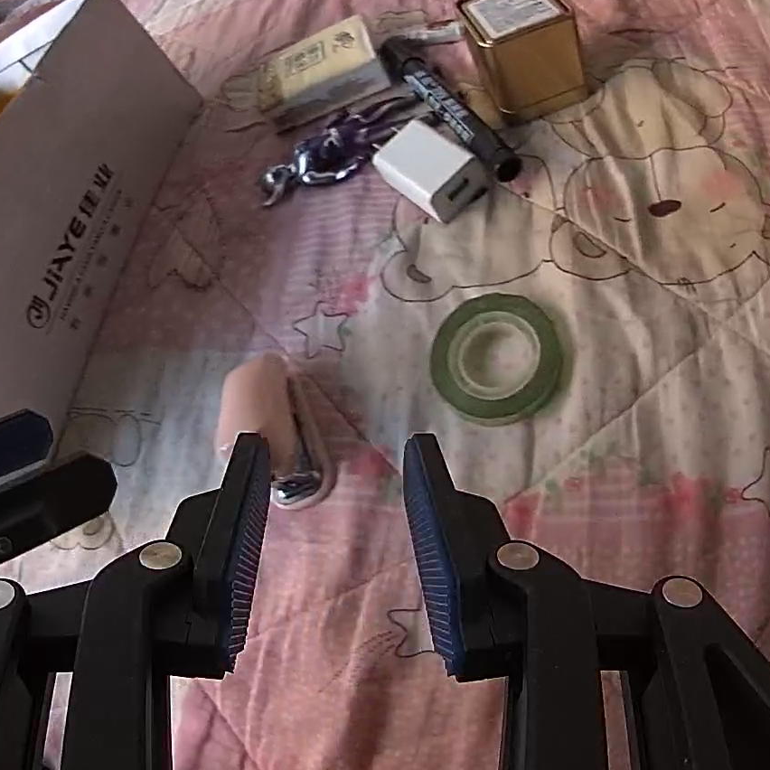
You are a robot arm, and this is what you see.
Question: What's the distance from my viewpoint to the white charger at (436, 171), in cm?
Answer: Approximately 23.1 cm.

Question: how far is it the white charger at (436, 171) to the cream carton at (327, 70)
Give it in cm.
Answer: 10.6 cm or so.

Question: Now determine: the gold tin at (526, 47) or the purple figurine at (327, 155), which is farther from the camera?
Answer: Probably the purple figurine.

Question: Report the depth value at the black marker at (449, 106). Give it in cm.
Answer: About 24.6 cm.

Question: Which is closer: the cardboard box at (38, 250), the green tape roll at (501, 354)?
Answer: Looks like the green tape roll.

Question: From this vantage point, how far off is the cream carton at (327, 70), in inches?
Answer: About 11.4 in from the camera.

